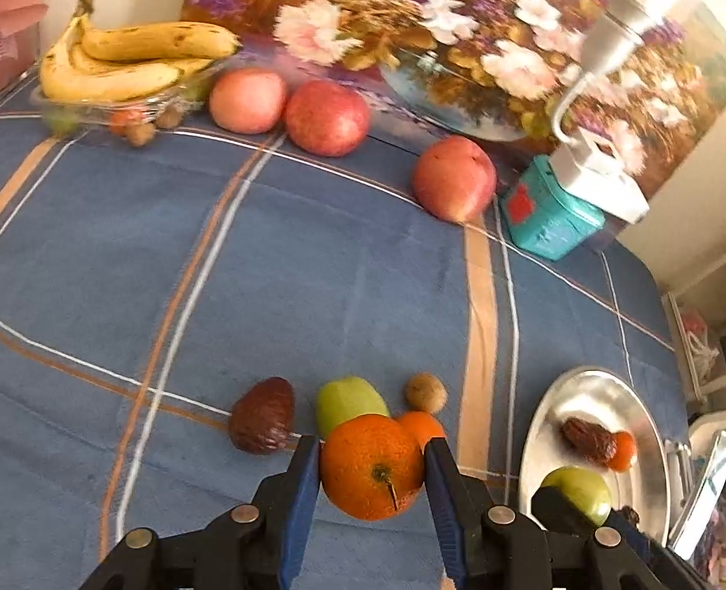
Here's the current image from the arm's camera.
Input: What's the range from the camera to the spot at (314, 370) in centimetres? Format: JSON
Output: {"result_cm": 21.2}
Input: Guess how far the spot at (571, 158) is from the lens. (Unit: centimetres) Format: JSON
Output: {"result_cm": 27.6}
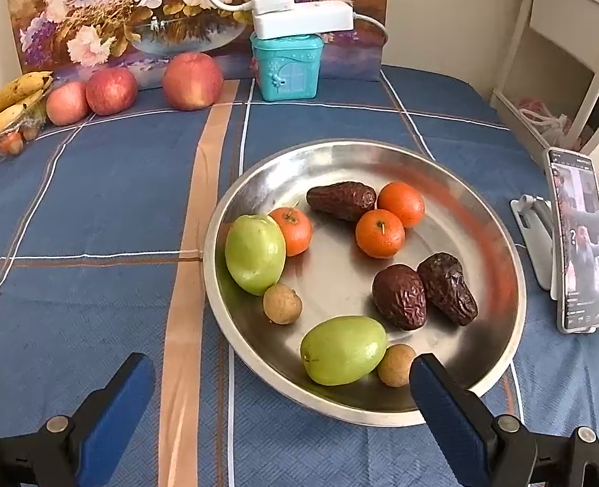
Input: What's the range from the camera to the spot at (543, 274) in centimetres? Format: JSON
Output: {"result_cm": 23.4}
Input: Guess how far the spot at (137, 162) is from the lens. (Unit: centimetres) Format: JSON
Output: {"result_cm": 29.5}
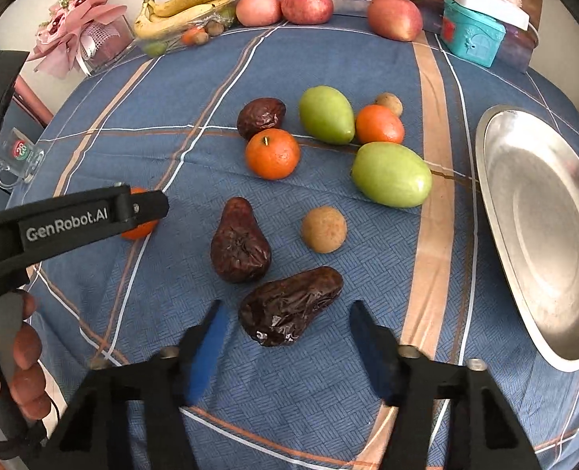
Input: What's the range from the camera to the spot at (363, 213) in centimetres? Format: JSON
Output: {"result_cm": 15.0}
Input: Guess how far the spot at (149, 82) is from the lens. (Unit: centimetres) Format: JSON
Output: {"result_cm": 26.3}
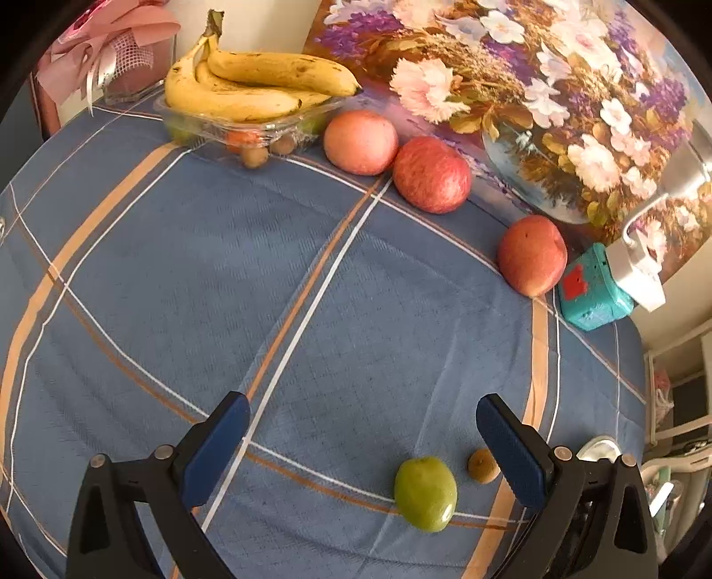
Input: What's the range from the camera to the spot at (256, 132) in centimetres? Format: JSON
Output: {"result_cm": 16.6}
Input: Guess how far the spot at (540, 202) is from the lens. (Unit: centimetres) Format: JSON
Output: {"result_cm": 25.0}
